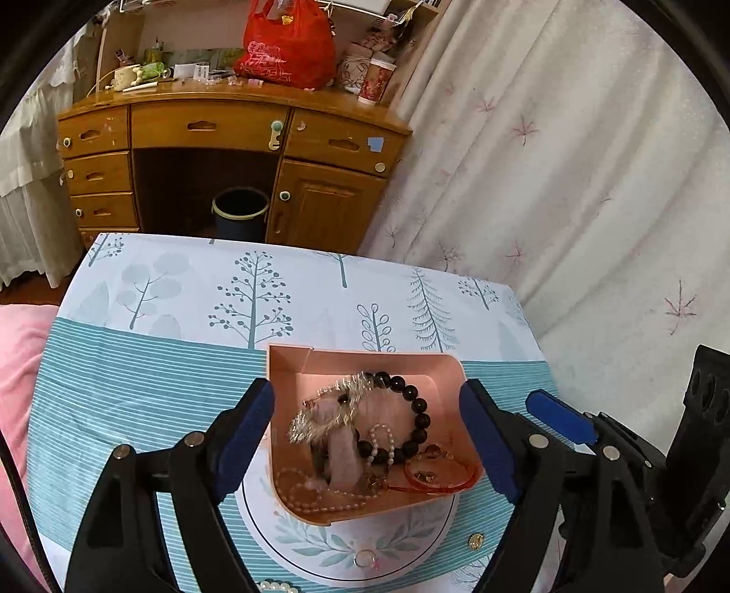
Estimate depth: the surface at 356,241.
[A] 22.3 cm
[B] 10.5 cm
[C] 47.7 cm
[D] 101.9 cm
[D]
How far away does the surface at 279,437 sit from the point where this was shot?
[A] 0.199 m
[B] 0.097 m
[A]
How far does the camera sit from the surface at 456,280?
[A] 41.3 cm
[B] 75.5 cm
[A]
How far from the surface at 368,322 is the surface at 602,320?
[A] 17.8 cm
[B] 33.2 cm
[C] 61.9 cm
[B]
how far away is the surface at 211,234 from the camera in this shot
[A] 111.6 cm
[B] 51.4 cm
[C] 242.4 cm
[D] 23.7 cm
[A]
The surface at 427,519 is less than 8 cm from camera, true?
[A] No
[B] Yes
[A]
